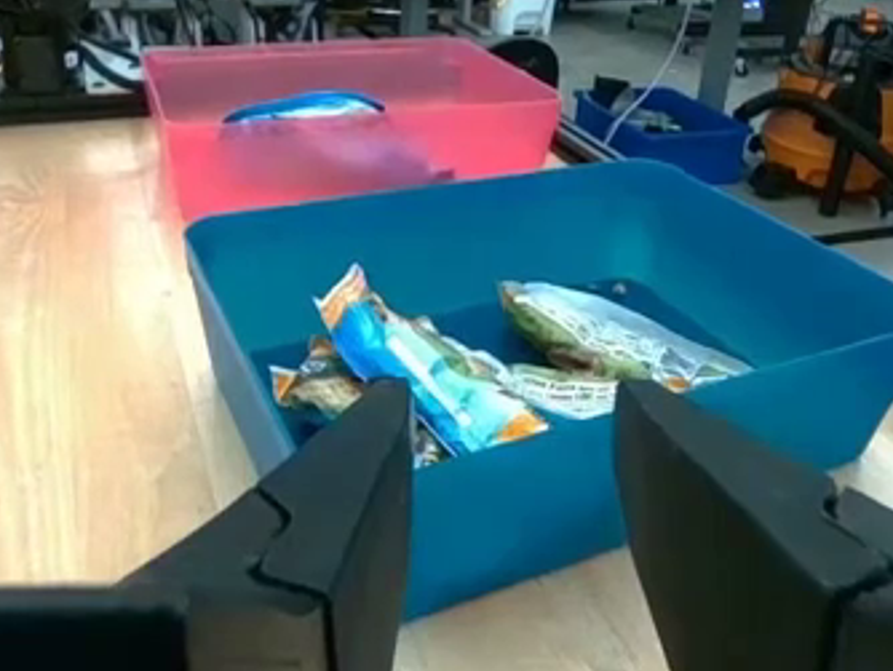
[request] How much higher or lower than the tool line is the blue bin seen at (514,511), as seen by the wrist camera?
Options: 0.101 m up | 0.101 m down
[reply] 0.101 m down
[request] How far must the jaws travel forward to reach the level of the blue bin seen at (514,511)?
Options: 0.061 m | 0.032 m | 0.115 m
[reply] 0.115 m
[request] Gripper needs to go left or right to reach the blue bin seen at (514,511)?
Options: right | left
[reply] right
